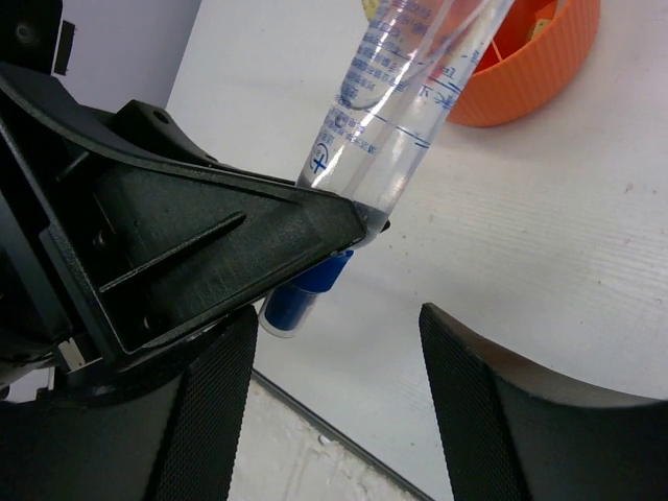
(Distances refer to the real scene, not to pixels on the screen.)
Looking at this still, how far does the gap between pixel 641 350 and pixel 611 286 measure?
4.3 cm

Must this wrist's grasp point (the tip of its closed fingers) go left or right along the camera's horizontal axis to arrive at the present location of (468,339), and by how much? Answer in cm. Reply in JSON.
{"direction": "right", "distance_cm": 3.4}

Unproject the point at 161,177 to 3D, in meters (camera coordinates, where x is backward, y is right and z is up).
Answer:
(-0.123, -0.055, 0.024)

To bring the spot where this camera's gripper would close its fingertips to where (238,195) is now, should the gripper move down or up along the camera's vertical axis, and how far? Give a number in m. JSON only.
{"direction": "up", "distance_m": 0.036}

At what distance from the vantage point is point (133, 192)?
0.414 ft

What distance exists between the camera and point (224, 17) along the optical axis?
598mm

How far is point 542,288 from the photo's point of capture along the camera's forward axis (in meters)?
0.298

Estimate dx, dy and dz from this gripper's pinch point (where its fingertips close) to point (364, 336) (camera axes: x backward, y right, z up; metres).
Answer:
(-0.225, 0.022, -0.055)

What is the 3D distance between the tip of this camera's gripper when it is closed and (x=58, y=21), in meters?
0.161

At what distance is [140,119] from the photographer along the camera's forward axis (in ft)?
0.526

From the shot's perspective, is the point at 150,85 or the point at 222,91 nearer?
the point at 222,91

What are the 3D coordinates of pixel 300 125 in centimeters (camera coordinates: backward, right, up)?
(-47.0, -4.8, 15.0)

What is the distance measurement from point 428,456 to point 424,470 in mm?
12

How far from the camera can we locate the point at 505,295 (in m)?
0.311

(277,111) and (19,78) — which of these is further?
(277,111)

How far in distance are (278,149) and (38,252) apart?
382 millimetres

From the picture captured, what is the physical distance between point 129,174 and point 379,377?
286 millimetres

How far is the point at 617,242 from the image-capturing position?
27.6 cm

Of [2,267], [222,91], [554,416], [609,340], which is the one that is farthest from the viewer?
[222,91]

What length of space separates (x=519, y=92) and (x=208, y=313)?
255 mm

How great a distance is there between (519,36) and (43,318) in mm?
326

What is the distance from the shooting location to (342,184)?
4.88 inches

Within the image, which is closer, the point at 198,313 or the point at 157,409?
the point at 157,409

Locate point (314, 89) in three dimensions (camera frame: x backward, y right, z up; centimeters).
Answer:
(-46.6, -3.2, 19.1)

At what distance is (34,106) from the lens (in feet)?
0.378

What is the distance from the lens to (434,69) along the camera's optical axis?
4.41 inches

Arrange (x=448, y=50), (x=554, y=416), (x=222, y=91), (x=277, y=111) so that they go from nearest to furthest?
(x=554, y=416), (x=448, y=50), (x=277, y=111), (x=222, y=91)
